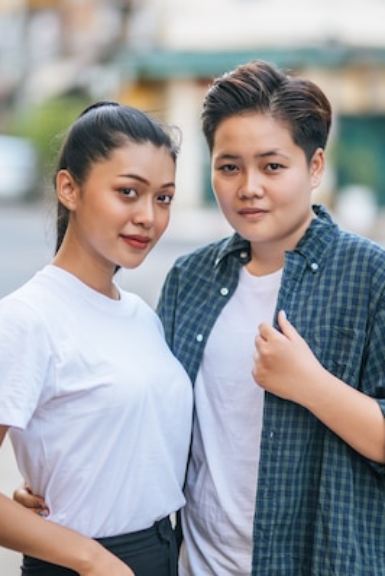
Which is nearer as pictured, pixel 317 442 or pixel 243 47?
pixel 317 442

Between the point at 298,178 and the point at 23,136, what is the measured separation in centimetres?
3048

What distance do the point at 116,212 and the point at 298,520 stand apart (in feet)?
2.09

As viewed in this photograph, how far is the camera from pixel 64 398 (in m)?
1.96

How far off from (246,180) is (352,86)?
22.7m

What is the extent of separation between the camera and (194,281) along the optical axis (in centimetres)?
230

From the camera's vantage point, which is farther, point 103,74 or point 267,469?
point 103,74

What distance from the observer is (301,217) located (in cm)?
215

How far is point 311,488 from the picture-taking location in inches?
80.2

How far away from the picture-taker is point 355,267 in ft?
6.64

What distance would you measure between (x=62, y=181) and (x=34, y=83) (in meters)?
45.0

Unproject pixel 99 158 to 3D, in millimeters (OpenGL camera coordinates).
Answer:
(-167, 231, -2054)

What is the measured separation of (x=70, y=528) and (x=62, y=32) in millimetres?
40683

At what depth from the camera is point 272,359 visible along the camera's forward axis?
6.37 feet

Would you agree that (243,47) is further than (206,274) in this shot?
Yes

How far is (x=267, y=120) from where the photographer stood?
2.07 m

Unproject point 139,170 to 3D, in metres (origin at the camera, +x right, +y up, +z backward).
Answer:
(-0.09, 0.21, -2.05)

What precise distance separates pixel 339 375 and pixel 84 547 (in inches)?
20.7

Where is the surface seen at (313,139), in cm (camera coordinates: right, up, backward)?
(22, 28, -214)

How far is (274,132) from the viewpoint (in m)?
2.08

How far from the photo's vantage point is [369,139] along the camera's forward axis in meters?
24.5
